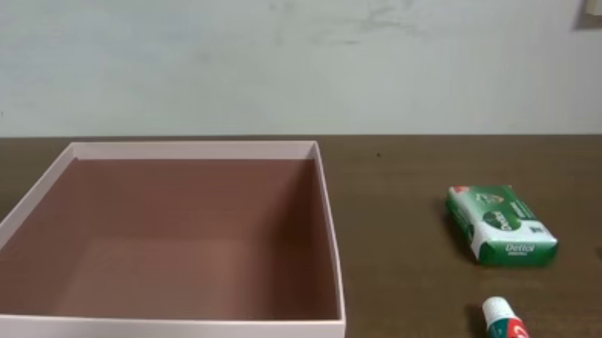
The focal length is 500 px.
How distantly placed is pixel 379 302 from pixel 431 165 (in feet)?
0.80

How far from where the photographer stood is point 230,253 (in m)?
0.41

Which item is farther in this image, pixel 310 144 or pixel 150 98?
pixel 150 98

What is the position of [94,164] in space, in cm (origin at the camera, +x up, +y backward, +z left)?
(0.4, -37.5, 16.3)

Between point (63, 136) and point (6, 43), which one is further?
point (63, 136)

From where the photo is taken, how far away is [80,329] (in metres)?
0.21

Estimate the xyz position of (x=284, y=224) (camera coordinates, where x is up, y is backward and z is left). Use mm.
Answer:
(-46, -413, 15)

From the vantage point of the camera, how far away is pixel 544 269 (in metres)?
0.41

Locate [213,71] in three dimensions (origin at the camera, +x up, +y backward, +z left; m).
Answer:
(0.119, -0.600, 0.107)

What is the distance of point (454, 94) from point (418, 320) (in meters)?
0.36

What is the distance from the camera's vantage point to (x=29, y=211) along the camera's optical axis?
0.30 metres

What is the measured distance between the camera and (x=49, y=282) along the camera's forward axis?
1.083 ft

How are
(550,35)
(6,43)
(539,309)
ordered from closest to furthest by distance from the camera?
(539,309)
(6,43)
(550,35)

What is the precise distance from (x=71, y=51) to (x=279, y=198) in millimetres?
354

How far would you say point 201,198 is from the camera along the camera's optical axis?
1.308ft

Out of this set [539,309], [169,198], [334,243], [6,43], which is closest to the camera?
[334,243]

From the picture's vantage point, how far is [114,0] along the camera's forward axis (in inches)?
21.83

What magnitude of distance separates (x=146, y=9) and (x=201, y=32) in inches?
2.67

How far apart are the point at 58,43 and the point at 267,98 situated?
260 mm

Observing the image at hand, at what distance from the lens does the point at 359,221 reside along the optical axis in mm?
461

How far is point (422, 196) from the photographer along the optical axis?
1.651 feet

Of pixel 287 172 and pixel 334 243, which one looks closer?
pixel 334 243

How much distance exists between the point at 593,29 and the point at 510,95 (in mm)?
107
